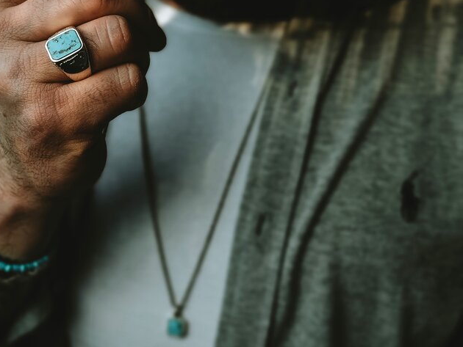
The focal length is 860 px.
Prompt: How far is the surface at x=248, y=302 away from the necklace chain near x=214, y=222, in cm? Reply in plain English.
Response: The real-world distance between the surface at x=248, y=302 and the necklace chain near x=214, y=222 is approximately 5.2 cm.

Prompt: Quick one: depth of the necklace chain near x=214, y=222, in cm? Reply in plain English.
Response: The distance between the lens and the necklace chain near x=214, y=222 is 50.4 cm.

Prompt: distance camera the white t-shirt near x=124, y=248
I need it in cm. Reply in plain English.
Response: From where the picture was taken, the white t-shirt near x=124, y=248 is about 51.9 cm away.

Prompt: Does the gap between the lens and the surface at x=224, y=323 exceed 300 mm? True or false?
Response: True.

